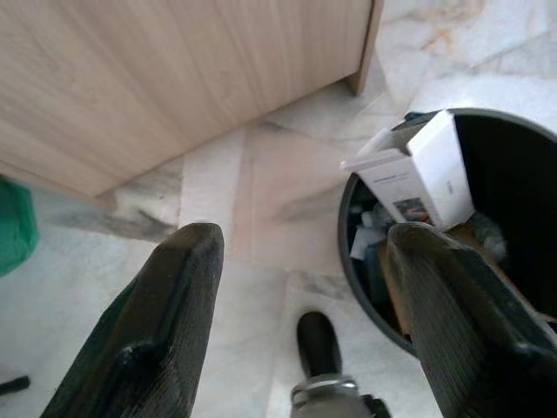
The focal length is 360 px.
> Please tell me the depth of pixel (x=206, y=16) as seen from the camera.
38.2 centimeters
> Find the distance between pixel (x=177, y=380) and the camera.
6.4 centimeters
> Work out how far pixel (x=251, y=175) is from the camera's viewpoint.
71.6 centimeters
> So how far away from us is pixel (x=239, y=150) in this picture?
73.0 centimeters
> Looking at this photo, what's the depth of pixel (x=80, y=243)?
73.1 centimeters
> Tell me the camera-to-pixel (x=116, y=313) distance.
6.3 centimeters
